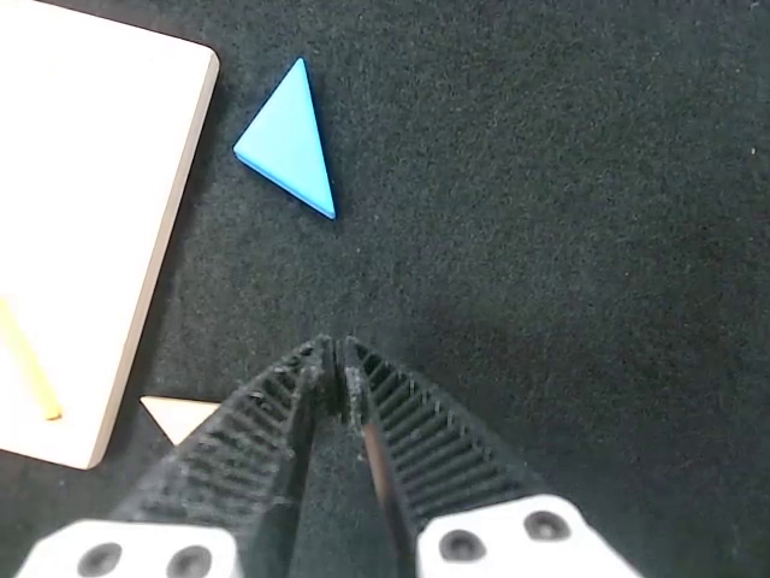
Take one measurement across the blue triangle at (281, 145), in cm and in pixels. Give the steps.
Actual span ≈ 2.4 cm
Opposite edges: (236, 155), (319, 137)
Span in pixels = sqrt((319 - 236)^2 + (155 - 137)^2) = 85 px
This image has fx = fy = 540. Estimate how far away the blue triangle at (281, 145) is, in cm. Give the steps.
Distance = focal length * actual span / span in pixels = 540 * 2.4 / 85 = 15.2 cm
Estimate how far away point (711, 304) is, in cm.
16.5
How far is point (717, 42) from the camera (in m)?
0.176
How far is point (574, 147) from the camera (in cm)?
16.8
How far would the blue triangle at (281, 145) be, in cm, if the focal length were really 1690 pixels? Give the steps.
Distance = focal length * actual span / span in pixels = 1690 * 2.4 / 85 = 47.7 cm
